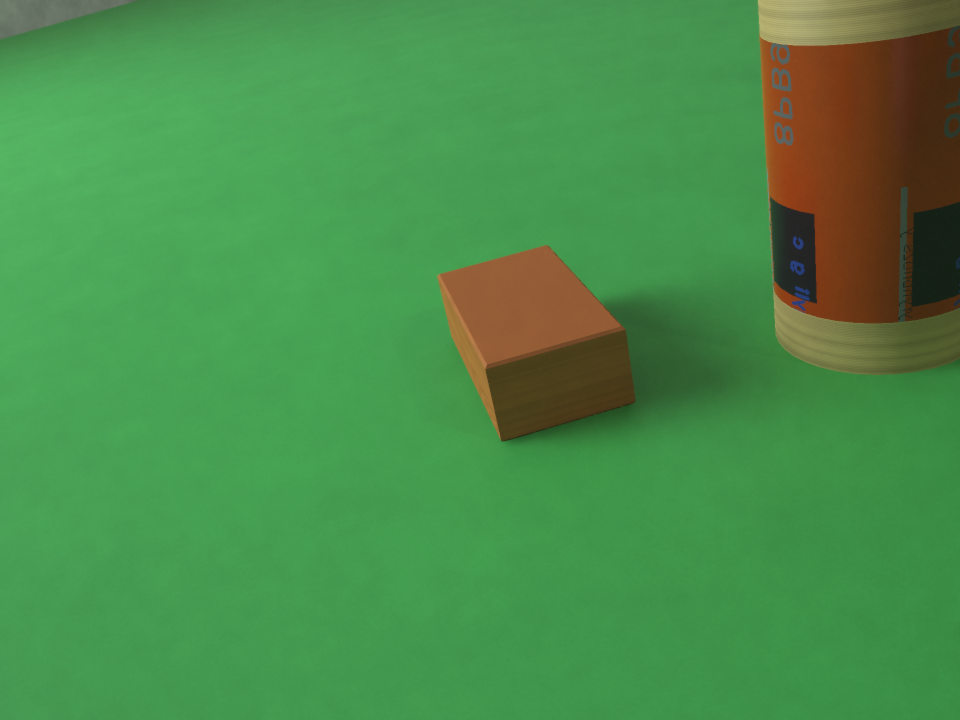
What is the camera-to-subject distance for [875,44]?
19.5cm

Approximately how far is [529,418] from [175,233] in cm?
31.1

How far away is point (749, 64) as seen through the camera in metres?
0.560

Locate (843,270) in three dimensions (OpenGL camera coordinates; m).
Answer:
(0.090, 0.022, -0.223)

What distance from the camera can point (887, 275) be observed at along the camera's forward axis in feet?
0.720

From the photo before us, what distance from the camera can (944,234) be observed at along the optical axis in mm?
214

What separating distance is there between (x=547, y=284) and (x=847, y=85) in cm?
9.7

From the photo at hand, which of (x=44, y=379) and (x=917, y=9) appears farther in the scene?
(x=44, y=379)

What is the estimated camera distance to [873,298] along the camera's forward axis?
223mm

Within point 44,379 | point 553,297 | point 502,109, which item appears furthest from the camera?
point 502,109

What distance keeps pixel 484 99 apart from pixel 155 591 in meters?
0.479

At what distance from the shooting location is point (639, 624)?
0.174m

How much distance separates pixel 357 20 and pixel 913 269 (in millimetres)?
1143

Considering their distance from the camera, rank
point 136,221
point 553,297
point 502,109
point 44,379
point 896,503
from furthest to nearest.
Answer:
point 502,109 → point 136,221 → point 44,379 → point 553,297 → point 896,503

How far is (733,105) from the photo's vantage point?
485mm

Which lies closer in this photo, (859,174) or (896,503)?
(896,503)

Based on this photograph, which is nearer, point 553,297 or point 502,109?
point 553,297

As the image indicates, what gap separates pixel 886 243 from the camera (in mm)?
216

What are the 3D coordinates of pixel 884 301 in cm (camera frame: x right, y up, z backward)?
(10.0, 1.4, -22.3)

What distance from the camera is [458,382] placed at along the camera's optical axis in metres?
0.274

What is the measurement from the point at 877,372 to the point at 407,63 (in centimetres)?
67.5

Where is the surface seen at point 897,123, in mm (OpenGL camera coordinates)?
(93, 53, -202)

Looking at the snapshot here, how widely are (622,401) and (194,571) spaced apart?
4.59 inches
